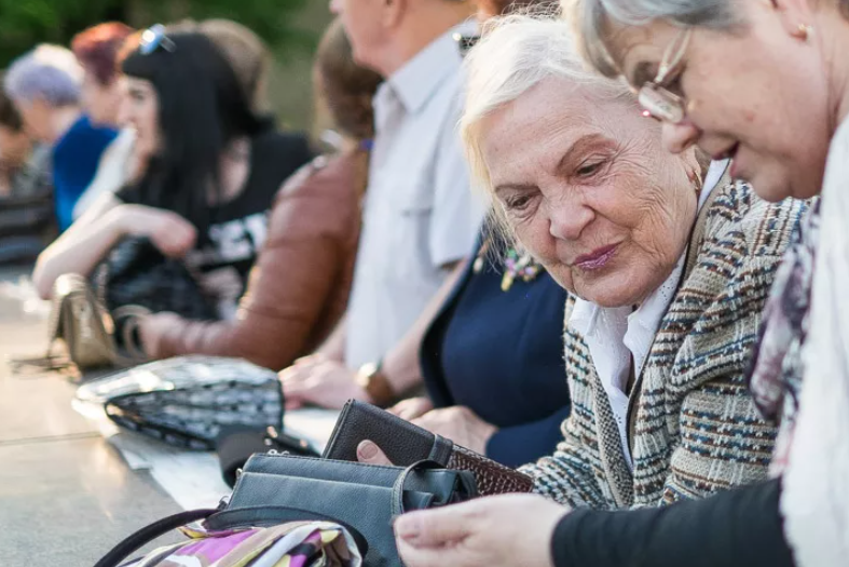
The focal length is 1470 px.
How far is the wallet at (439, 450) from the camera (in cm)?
245.1
